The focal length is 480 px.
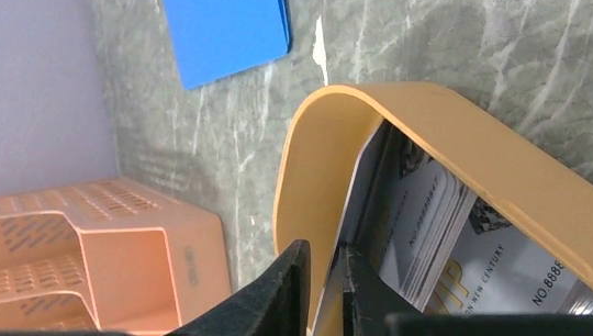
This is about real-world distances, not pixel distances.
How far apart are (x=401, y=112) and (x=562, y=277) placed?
6.2cm

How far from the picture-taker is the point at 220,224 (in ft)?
1.196

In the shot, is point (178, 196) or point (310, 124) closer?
point (310, 124)

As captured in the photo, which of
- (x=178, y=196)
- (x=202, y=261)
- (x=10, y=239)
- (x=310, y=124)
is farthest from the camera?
(x=10, y=239)

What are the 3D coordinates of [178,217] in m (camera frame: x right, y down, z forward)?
(-0.090, 0.039, 0.375)

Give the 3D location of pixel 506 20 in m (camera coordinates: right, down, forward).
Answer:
(0.063, -0.044, 0.139)

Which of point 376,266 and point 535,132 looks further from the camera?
point 376,266

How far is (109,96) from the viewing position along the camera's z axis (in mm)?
619

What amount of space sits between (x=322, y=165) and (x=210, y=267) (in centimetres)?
21.2

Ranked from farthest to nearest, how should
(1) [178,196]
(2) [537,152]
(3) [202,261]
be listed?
(1) [178,196] → (3) [202,261] → (2) [537,152]

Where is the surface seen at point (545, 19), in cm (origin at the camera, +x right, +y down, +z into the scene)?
(6.9, -4.2, 12.8)

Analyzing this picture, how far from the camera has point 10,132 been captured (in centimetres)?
62.3

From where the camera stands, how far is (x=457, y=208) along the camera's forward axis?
0.144 meters

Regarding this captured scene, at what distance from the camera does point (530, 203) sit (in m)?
0.101

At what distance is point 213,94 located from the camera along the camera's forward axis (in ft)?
1.112

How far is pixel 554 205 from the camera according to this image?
103mm

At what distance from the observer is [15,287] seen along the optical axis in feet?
1.654

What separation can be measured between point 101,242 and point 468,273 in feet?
1.010

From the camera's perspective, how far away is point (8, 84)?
2.039ft

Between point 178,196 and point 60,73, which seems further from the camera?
point 60,73

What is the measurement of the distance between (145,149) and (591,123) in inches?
18.28

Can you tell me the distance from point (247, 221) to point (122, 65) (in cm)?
30.2

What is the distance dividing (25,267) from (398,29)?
0.546m
